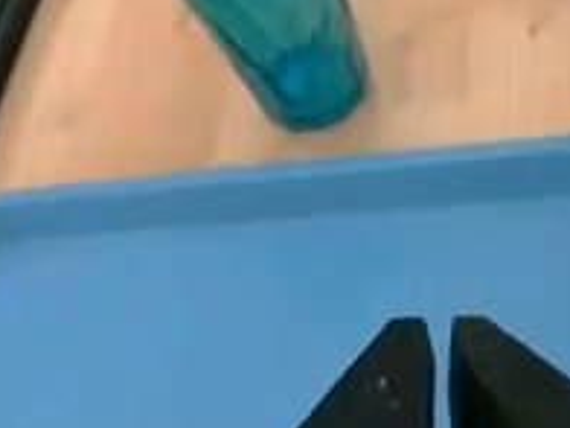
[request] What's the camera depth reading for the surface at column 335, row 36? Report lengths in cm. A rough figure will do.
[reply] 47 cm
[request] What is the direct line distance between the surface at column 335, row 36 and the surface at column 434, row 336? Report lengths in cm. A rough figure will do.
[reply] 16 cm
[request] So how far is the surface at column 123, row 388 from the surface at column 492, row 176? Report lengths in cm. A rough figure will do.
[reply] 20 cm
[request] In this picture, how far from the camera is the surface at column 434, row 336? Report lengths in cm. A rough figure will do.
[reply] 42 cm
